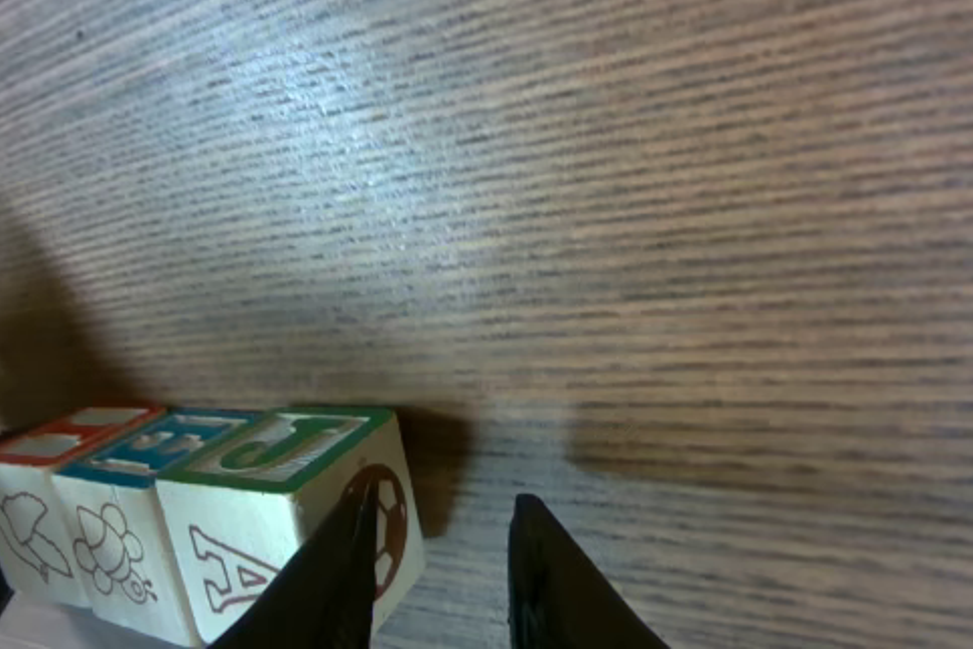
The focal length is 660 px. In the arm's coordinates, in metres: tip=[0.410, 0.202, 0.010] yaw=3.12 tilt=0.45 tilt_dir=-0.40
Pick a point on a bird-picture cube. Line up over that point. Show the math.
Bird-picture cube: at (252, 490)
Where the gripper would land: (489, 459)
Error right in the image ≈ -0.026 m
Error up in the image ≈ 0.003 m
Image right, in the arm's axes = (cos(yaw), sin(yaw)) = (cos(3.12), sin(3.12)) = (-1.000, 0.022)
Image up, in the arm's axes = (-sin(yaw), cos(yaw)) = (-0.022, -1.000)
Move = error right * image right + error up * image up = -0.026 * (-1.000, 0.022) + 0.003 * (-0.022, -1.000) = (0.026, -0.004) m
Target = tip + move = (0.410, 0.202) + (0.026, -0.004) = (0.436, 0.198) m
Length of the move = sqrt(0.026^2 + (-0.004)^2) = 0.026 m
Lined up before moving (within 0.02 m)? 0.026 >= 0.02, so no
